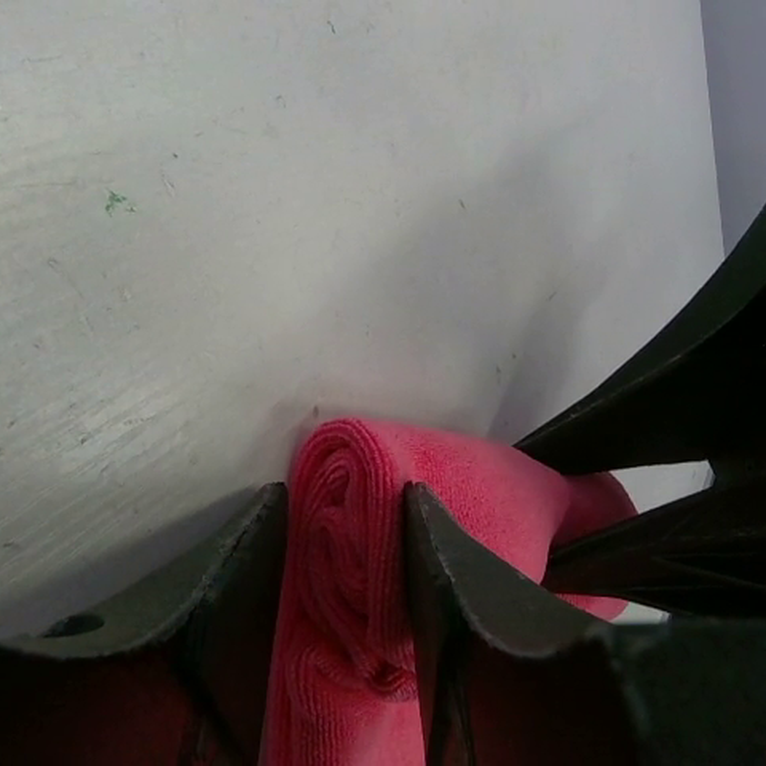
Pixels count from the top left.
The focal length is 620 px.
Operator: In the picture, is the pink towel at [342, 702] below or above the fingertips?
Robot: below
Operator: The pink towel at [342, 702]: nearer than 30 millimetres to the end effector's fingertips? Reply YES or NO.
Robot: NO
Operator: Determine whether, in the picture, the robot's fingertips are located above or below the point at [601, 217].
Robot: below
